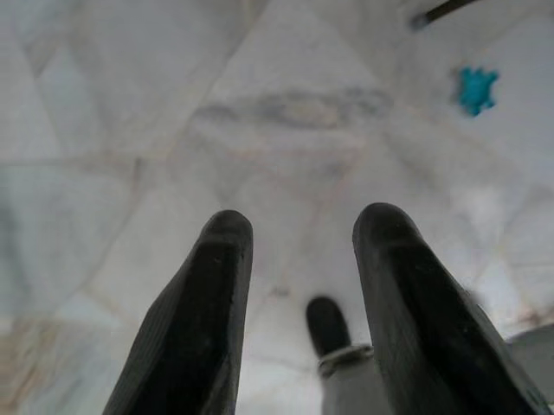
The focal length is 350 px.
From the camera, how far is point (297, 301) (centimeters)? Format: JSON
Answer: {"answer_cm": 65.0}
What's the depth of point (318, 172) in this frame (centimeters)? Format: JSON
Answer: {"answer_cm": 66.5}
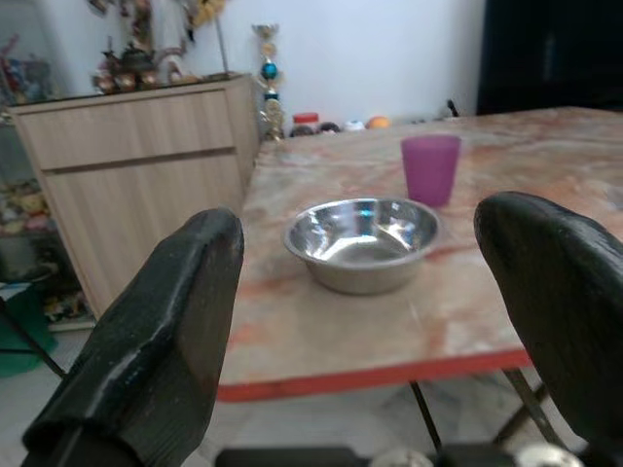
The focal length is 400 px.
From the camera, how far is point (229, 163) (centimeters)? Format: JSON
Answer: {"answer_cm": 106.4}
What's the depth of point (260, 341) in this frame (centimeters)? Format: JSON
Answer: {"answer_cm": 30.5}
